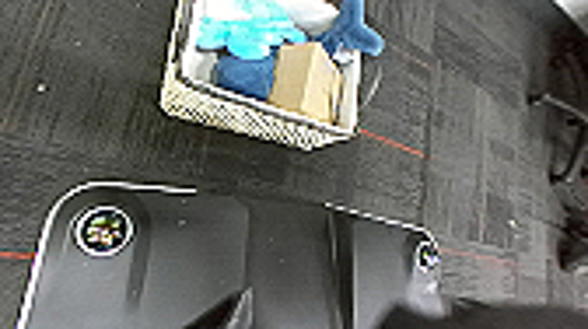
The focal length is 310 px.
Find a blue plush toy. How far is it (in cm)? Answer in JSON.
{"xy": [351, 33], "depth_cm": 67.8}
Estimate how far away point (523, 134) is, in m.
1.42
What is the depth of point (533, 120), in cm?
148.5
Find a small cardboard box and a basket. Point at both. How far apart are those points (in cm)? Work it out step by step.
Small cardboard box: at (306, 75), depth ~ 59.1 cm
Basket: at (197, 103), depth ~ 57.2 cm
Difference across the image ~ 20.7 cm
Depth difference = 59.1 - 57.2 = 1.9 cm
Straight-line distance = sqrt(difference across the image**2 + depth difference**2) = sqrt(20.7**2 + 1.9**2) = 20.8 cm
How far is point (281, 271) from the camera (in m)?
0.49
